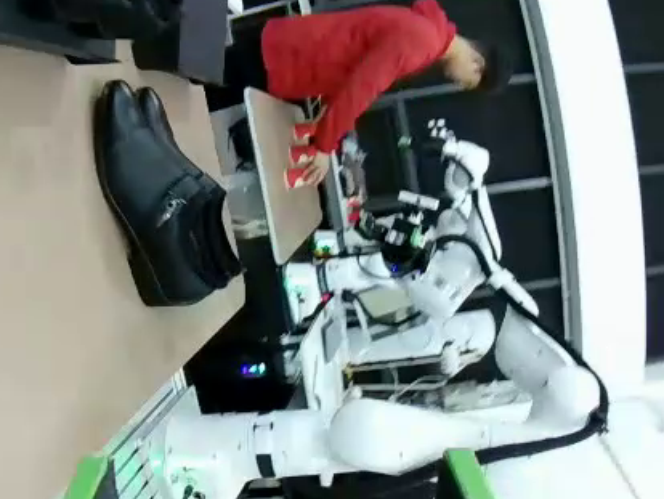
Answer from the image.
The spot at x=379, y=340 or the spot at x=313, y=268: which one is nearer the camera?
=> the spot at x=313, y=268
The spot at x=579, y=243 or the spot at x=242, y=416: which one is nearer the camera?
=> the spot at x=242, y=416
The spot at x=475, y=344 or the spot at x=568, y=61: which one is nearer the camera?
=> the spot at x=475, y=344
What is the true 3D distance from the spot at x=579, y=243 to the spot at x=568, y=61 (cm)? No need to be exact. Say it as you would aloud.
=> one hundred thirty-nine centimetres
